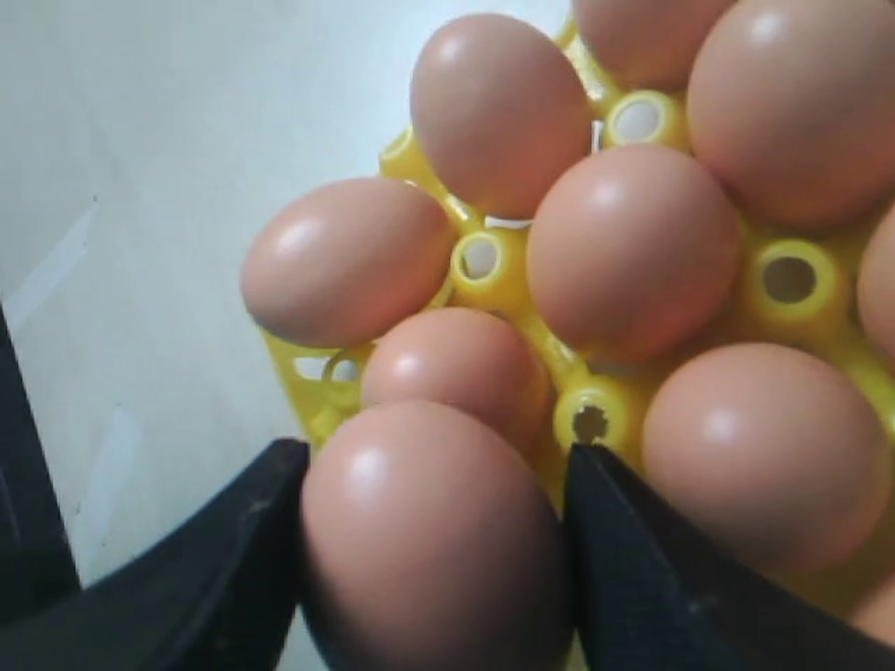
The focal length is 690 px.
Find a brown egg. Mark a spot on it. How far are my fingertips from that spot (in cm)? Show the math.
Where the fingertips would meet: at (442, 489), depth ≈ 12.0 cm
Brown egg: at (498, 98), depth ≈ 15.3 cm
Forward = object depth − fingertip depth = 15.3 − 12.0 = 3.3 cm
Right of the fingertips ≈ 1.2 cm
Down from the fingertips ≈ -7.8 cm
Distance = √(forward² + right² + down²) = √(3.3² + 1.2² + (-7.8)²) = 8.6 cm
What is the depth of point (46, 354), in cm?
32.3
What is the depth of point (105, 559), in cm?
27.5
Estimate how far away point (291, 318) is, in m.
0.172
